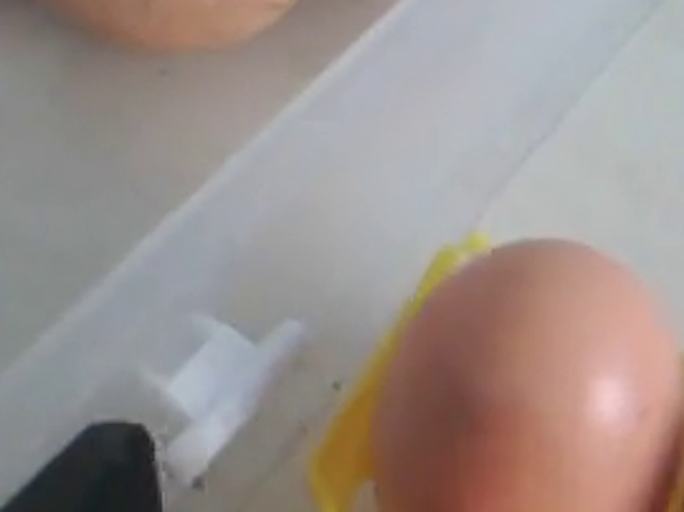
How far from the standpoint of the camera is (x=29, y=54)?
0.267m

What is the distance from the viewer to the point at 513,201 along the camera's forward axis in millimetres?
253

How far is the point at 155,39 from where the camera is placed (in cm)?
23.8

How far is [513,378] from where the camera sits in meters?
0.145

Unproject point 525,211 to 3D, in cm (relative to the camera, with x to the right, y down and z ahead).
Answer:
(3.7, -0.9, 25.2)

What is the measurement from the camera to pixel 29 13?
273 mm

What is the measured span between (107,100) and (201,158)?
0.98 inches

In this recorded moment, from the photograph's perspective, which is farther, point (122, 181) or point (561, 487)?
point (122, 181)

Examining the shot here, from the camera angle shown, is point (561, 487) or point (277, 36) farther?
point (277, 36)

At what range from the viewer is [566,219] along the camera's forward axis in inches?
9.89

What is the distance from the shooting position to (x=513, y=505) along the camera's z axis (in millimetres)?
142

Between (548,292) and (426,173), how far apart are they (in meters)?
0.108

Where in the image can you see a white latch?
[214, 373]

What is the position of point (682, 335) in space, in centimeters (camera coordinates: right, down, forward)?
(6.5, 1.5, 23.7)

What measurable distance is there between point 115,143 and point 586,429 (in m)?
0.142

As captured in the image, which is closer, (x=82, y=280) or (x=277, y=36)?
(x=82, y=280)

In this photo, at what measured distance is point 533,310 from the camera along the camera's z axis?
149 mm

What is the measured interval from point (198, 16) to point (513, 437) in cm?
12.0
